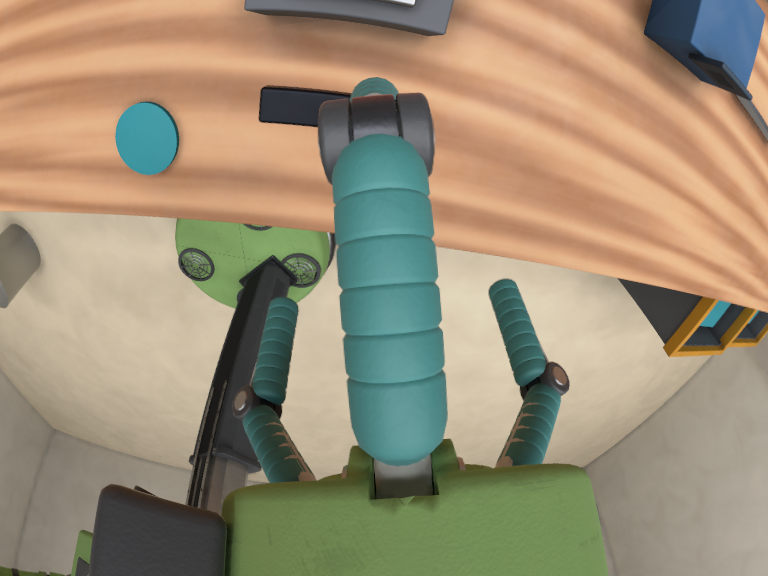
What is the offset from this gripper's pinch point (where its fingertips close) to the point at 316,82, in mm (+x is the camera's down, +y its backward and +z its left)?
(-134, -86, 51)

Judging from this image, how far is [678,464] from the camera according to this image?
7.840 ft

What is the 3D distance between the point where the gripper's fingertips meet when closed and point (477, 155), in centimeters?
17.7

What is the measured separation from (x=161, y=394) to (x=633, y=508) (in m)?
5.049

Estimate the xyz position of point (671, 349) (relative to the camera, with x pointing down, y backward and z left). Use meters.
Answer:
(0.224, -0.931, -1.047)

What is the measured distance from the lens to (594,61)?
0.203 meters

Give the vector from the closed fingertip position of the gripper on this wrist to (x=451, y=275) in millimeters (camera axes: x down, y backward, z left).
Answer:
(-37, -1313, -286)

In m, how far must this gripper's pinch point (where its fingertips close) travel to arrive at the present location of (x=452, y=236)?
0.195

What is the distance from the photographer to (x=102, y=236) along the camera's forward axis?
3.840 ft

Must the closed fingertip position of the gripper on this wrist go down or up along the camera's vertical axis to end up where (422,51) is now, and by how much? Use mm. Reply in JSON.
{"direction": "up", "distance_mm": 154}

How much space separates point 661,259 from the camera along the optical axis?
34.6 cm

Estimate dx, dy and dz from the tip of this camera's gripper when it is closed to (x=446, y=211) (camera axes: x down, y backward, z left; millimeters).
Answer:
(-52, -164, -54)

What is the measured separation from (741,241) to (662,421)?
390.7 centimetres

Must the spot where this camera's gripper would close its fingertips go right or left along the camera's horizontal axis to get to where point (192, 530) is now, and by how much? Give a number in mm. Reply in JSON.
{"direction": "left", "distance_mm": 30}

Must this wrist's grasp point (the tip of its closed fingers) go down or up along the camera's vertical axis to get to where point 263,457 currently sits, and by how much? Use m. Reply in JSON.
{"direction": "down", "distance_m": 0.071}

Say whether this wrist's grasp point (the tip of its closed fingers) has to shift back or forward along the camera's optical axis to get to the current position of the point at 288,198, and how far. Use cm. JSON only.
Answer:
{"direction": "forward", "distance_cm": 14.6}

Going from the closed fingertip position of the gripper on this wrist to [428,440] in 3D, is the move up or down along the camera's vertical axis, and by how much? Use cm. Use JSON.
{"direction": "down", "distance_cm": 3.6}

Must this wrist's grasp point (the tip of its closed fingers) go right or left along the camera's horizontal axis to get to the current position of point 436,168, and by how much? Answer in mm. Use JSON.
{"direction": "right", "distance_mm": 41}

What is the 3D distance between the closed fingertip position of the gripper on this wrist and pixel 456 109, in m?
0.169

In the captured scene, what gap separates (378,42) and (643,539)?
4.928 m
